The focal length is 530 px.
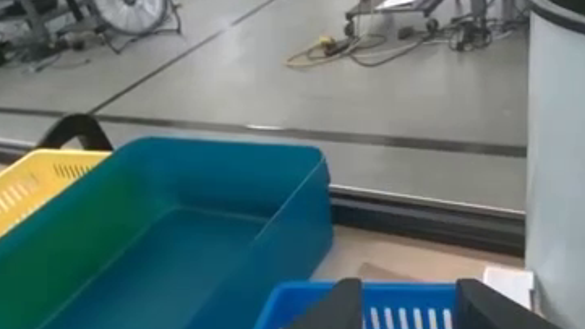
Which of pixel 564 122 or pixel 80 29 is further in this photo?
pixel 80 29

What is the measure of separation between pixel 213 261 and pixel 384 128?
1.976 metres

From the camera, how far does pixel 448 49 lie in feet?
9.367

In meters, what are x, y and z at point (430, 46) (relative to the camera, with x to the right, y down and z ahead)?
(0.773, -0.658, 2.936)

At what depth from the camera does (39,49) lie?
15.137 ft

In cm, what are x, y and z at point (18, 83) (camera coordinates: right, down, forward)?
(-205.4, -60.0, 434.8)

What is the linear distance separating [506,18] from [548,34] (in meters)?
3.028

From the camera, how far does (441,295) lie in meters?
0.224

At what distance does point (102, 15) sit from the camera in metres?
4.242

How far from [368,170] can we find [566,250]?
1944 millimetres

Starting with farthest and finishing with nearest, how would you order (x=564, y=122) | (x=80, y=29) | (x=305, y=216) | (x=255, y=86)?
(x=80, y=29)
(x=255, y=86)
(x=305, y=216)
(x=564, y=122)

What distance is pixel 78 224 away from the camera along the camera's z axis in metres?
0.405

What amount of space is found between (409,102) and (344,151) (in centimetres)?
44.9

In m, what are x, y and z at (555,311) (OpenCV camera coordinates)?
(0.078, 0.044, 0.145)

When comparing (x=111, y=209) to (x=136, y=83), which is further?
(x=136, y=83)

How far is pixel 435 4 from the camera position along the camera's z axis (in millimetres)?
3074

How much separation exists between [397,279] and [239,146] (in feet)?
0.489

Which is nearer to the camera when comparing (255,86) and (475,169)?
(475,169)

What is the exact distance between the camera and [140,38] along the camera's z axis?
174.70 inches

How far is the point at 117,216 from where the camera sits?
431 mm

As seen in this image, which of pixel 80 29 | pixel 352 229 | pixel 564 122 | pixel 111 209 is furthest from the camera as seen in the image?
pixel 80 29

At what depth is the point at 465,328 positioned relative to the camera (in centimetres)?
9.1

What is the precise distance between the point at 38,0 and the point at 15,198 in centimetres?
466.3
